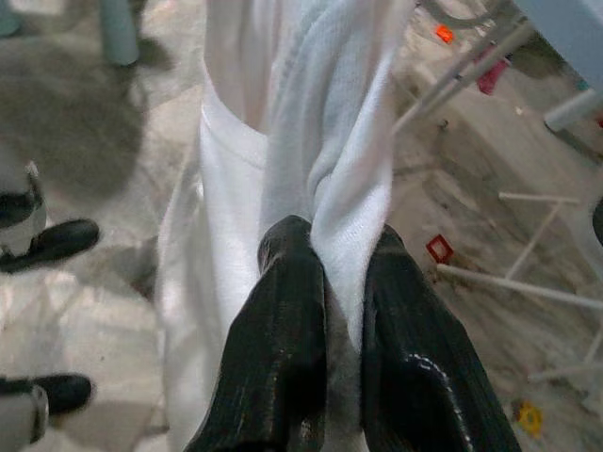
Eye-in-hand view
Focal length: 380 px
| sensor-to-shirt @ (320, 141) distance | 9 centimetres |
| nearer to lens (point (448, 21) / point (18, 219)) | point (18, 219) |
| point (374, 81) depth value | 8 centimetres |
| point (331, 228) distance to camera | 7 centimetres |
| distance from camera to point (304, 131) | 9 centimetres |
